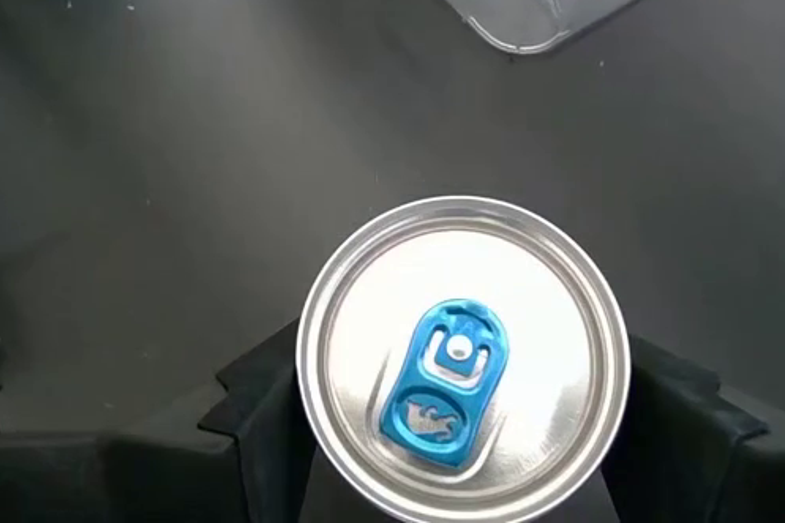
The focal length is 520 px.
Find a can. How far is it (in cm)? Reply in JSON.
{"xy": [465, 359], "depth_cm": 7.5}
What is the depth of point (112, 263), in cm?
23.2
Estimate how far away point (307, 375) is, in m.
0.081
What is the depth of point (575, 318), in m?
0.080
